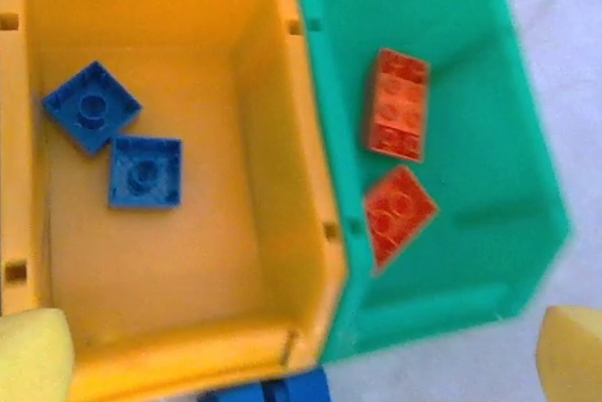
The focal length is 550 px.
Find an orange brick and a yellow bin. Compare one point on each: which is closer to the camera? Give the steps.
Orange brick: pixel (399, 99), depth ~ 31.7 cm
Yellow bin: pixel (212, 291), depth ~ 27.0 cm
Comparison: 27.0 < 31.7
Answer: yellow bin
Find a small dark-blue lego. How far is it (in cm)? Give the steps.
Position in the image: (93, 106)
Edges: (67, 82), (117, 132)
Size in pixels = sqrt((117 - 67)**2 + (132 - 82)**2) = 71 px
Real size ~ 3.4 cm
Distance = focal length * real size / size in pixels = 550 * 3.4 / 71 = 26.3 cm
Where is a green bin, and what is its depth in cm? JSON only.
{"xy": [473, 267], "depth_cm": 31.3}
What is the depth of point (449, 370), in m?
0.305
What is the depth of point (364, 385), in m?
0.286
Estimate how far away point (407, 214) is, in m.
0.295
